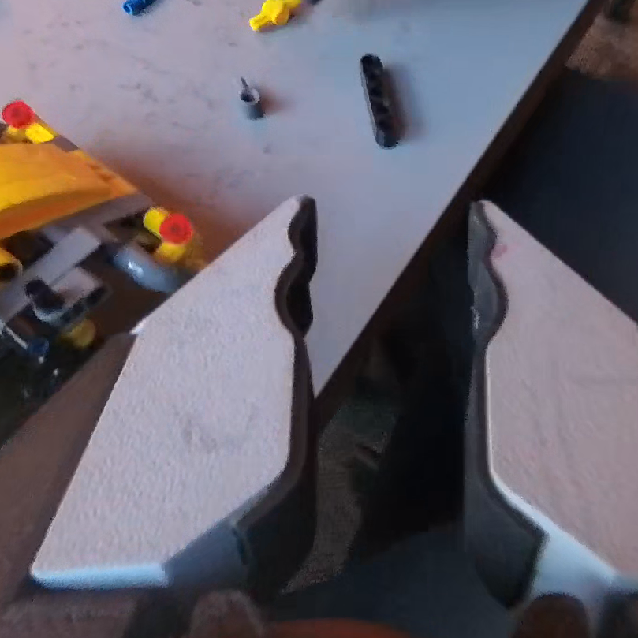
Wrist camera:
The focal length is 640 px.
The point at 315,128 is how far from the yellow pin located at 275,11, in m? approx 0.057 m
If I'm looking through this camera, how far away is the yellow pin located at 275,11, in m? Depth: 0.240 m.
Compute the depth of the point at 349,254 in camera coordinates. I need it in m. Close to 0.200 m.
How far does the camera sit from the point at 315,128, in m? Roughly 0.222 m from the viewpoint.
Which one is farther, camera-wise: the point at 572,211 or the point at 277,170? The farther one is the point at 572,211.
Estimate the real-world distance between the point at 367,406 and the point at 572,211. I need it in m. Roughly 0.601 m in a straight line.
